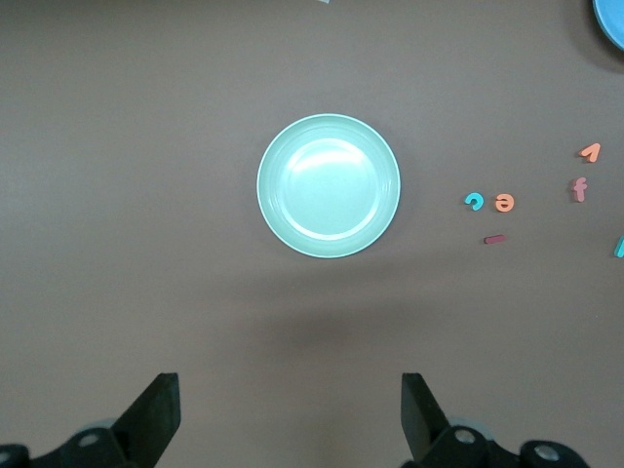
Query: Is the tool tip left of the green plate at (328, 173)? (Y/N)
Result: Y.
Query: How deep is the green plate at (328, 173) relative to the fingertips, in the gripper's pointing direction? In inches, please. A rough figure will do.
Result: 15
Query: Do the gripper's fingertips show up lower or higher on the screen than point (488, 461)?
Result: Higher.
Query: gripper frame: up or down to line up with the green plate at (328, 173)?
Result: up
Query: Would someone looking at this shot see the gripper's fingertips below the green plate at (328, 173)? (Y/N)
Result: Y.
